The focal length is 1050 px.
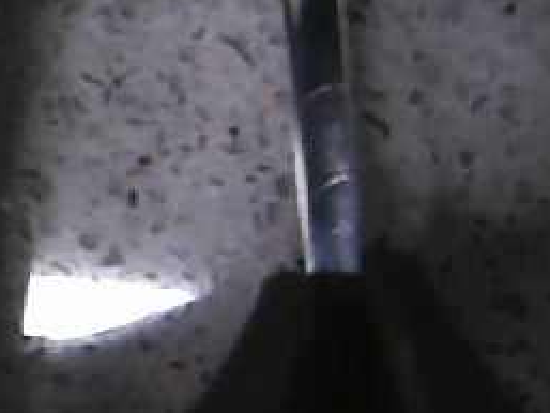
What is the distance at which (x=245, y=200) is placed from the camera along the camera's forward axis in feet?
0.423

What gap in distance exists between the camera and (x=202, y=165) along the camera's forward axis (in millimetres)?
129

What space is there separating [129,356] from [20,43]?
40mm

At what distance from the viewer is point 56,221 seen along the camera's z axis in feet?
0.433

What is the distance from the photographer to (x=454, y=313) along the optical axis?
0.127m

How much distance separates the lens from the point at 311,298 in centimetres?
10.8

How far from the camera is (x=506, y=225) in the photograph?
0.125 m

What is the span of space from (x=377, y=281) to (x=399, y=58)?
0.096 ft

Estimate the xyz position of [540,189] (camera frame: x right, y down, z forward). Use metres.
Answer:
(0.031, -0.002, 0.124)

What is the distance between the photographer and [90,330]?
133mm

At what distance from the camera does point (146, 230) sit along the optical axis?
13.1 cm

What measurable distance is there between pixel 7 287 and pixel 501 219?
61 mm

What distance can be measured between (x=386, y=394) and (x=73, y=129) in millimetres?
56

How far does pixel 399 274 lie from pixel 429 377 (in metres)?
0.023

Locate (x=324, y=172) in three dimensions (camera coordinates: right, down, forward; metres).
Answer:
(0.006, -0.004, 0.126)

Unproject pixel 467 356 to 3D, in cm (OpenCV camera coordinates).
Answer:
(1.7, 1.3, 9.4)

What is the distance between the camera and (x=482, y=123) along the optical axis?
0.408 feet

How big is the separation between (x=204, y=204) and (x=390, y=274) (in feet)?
0.092
